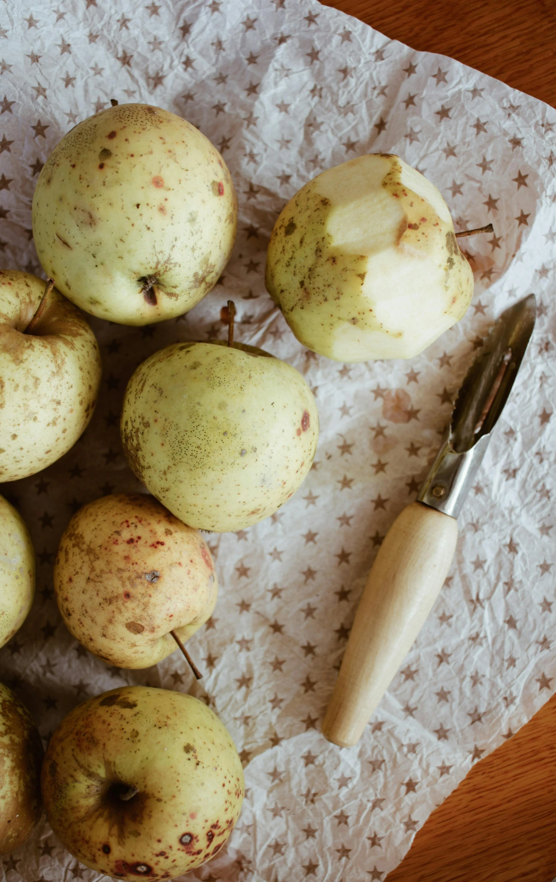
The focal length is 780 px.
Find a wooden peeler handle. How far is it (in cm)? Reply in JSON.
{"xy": [389, 615], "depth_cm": 29.9}
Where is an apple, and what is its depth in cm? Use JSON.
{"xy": [135, 215], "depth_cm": 25.1}
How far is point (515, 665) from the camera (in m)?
0.319
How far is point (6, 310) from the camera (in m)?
0.268
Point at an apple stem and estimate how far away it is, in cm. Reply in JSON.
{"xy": [41, 306], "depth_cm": 26.7}
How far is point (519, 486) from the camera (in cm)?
32.4
